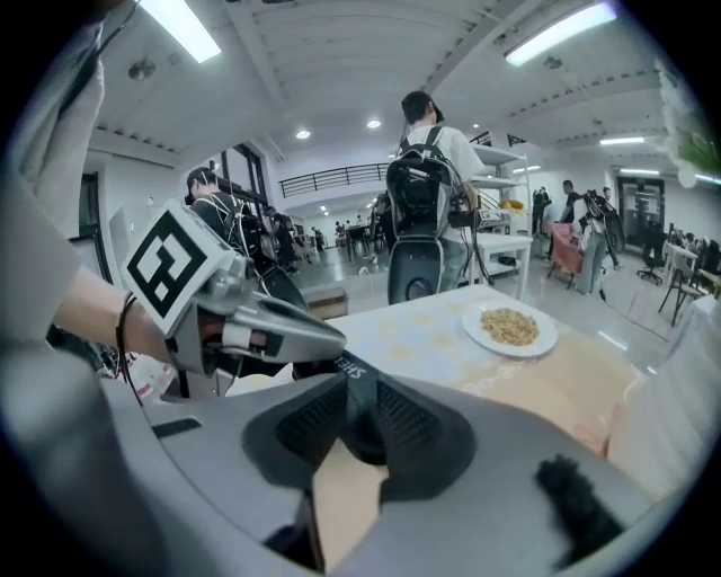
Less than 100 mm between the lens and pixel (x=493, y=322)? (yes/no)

No.

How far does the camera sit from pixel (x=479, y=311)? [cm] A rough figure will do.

Around 27 cm.

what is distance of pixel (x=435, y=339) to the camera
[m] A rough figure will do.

Close to 0.24 m.

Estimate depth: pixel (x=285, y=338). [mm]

I'd estimate 119 mm.

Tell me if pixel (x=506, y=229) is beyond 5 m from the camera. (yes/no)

No.

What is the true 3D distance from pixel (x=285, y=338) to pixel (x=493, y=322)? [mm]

That's roughly 285 mm.

